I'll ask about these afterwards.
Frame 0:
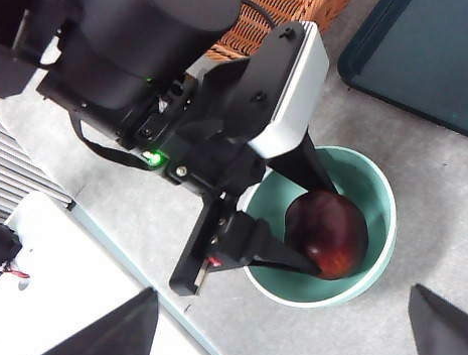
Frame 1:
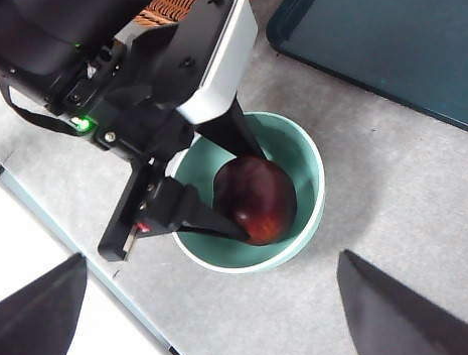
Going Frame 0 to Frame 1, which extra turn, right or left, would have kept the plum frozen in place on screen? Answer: left
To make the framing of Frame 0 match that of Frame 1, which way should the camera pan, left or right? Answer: right
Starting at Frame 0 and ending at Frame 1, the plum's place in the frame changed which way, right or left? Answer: left
